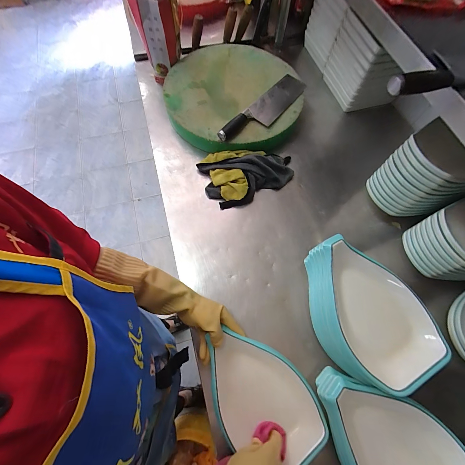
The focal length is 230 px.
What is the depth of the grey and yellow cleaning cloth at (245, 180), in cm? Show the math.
Edges: (205, 188), (293, 170)
Physical size ~ 24.5 cm
Size in pixels = sqrt((293 - 205)**2 + (188 - 170)**2) = 90 px
Distance = focal length * physical size / size in pixels = 230 * 24.5 / 90 = 62.6 cm
